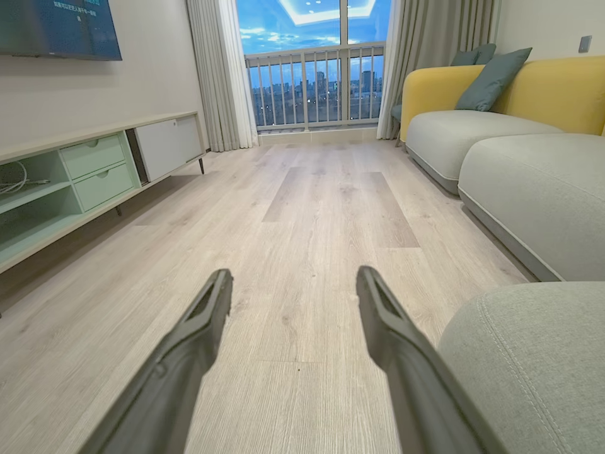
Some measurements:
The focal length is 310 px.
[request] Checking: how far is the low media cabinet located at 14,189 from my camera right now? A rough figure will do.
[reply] The scene depth at the low media cabinet located at 14,189 is 1.26 metres.
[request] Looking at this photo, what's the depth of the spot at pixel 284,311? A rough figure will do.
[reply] The z-distance from the camera to the spot at pixel 284,311 is 1.00 metres.
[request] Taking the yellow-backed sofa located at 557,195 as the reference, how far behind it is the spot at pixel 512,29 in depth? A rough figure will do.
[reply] The spot at pixel 512,29 sits deeper in the scene than the yellow-backed sofa located at 557,195, by 1.95 metres.
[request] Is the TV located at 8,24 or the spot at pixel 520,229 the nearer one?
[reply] In the comparison between the TV located at 8,24 and the spot at pixel 520,229, the closer to the camera is the spot at pixel 520,229.
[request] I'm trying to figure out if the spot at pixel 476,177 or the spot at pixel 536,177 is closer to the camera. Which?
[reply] Between the spot at pixel 476,177 and the spot at pixel 536,177, the one more in the foreground is the spot at pixel 536,177.
